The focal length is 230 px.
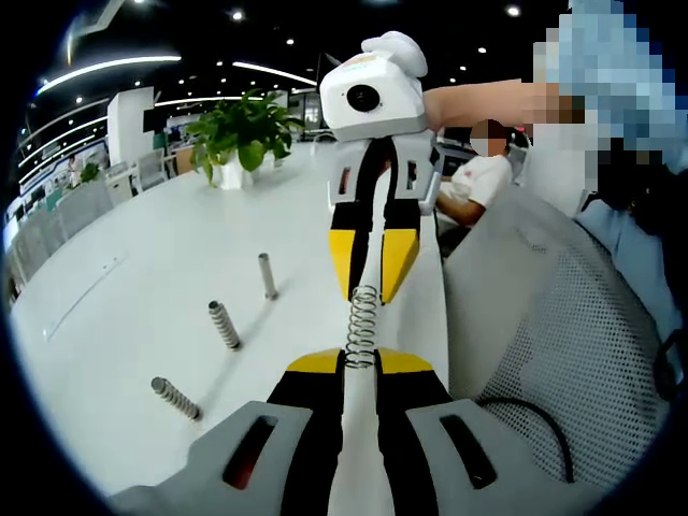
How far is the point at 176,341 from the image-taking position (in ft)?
0.577

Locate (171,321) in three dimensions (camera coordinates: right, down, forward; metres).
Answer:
(-0.214, 0.083, 0.195)

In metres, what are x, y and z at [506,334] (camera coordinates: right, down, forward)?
(0.151, 0.082, 0.176)

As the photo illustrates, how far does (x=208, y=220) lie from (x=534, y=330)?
57.0 centimetres

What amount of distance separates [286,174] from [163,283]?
1.971ft

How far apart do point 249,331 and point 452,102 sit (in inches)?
12.74

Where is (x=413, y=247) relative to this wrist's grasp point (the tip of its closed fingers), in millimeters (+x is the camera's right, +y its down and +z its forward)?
(34, -61, 22)

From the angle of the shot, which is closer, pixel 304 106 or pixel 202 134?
pixel 202 134

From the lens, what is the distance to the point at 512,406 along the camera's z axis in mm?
118

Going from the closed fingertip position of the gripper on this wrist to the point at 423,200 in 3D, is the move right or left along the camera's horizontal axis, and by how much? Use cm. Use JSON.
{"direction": "right", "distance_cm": 4.2}

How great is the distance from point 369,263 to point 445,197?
30.02 inches

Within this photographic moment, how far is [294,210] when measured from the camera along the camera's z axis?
0.474m

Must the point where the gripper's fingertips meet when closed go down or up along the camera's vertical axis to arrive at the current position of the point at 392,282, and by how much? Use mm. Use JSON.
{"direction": "up", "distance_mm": 40}

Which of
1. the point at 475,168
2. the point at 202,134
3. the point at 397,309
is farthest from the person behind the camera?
the point at 475,168

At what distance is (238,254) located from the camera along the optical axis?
0.323 metres

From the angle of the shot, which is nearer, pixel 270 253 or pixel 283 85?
pixel 270 253

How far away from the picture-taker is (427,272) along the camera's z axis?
1.014 feet

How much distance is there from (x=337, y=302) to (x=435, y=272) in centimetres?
15.0

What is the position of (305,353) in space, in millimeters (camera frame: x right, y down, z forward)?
(-44, 95, 193)

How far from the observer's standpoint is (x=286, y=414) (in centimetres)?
5.3

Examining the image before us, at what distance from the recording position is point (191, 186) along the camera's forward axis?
675 millimetres

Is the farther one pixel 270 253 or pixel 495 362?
pixel 270 253

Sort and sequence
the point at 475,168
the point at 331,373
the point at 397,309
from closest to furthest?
the point at 331,373 → the point at 397,309 → the point at 475,168

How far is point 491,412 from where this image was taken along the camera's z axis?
0.429 feet

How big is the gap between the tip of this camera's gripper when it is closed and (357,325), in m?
0.020

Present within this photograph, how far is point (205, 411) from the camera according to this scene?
12.4 centimetres

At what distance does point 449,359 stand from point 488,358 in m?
0.045
